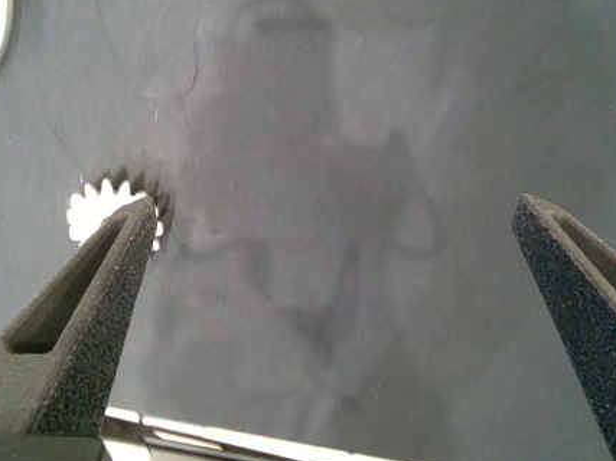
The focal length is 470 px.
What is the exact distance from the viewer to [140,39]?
0.240 metres

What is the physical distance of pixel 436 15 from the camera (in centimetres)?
24.5

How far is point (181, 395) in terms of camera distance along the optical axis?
1.087 ft

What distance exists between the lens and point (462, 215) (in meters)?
0.290

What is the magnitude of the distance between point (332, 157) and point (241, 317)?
4.79 inches

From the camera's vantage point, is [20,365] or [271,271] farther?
[271,271]

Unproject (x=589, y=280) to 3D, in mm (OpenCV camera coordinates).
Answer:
(55, 10, 93)

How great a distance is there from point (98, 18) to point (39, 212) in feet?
0.385

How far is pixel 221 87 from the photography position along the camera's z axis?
0.825 ft

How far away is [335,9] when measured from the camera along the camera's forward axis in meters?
0.240

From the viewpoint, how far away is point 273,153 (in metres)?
0.267

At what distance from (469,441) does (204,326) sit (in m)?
0.226

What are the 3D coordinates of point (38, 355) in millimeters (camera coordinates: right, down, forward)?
(-44, 20, 74)

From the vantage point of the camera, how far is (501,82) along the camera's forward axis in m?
0.260

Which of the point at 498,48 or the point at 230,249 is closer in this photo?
the point at 498,48

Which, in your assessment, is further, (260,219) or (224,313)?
(224,313)

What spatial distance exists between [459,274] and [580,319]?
0.700 feet

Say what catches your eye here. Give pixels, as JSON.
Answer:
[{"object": "larger gear", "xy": [98, 208]}]
